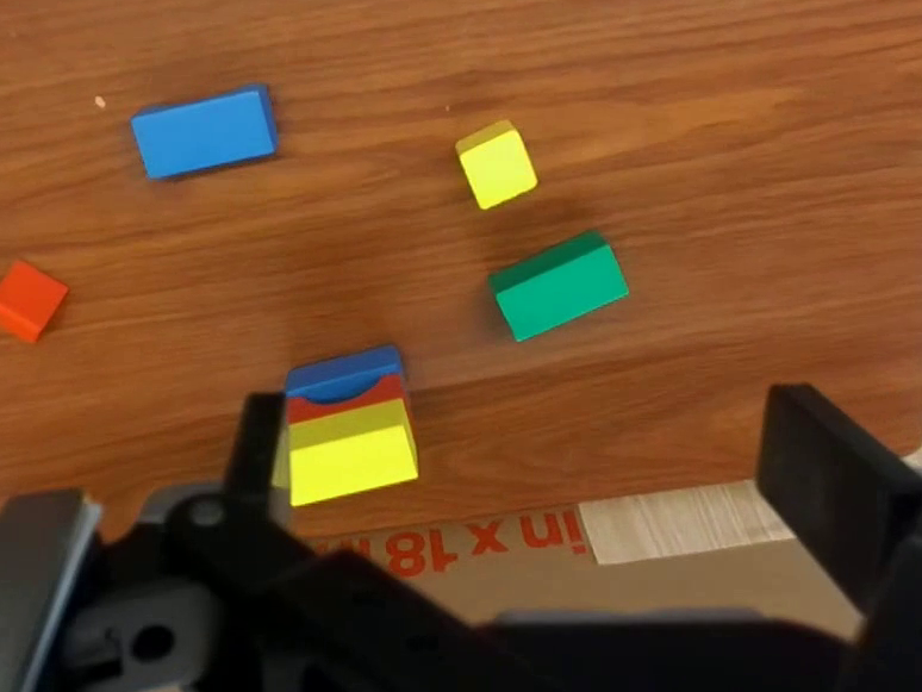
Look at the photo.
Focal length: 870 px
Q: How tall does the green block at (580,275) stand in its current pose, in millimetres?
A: 29
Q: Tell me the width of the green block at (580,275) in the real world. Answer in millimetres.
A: 36
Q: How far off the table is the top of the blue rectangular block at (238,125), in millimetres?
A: 31
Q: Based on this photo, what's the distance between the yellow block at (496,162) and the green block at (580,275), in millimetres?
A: 71
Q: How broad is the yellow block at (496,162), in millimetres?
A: 29
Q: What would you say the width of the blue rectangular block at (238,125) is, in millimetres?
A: 29
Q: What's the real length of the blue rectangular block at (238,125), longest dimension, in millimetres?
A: 63
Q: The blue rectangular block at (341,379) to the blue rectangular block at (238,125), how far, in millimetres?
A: 136
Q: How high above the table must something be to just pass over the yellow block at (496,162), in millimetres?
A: 30
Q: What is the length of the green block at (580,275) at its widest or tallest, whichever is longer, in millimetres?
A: 59
